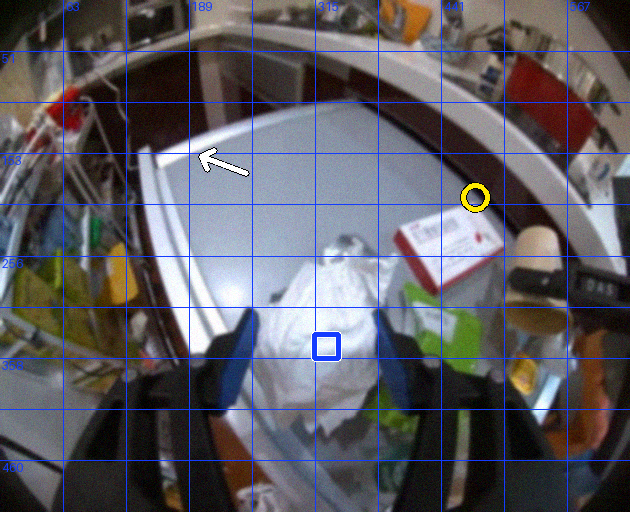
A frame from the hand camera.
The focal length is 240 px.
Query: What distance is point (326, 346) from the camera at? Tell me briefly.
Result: Maybe 93mm.
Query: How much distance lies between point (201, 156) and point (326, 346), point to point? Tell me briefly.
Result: Roughly 285mm.
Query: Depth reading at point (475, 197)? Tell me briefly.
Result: 279mm.
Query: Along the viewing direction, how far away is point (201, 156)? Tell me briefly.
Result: Roughly 270mm.
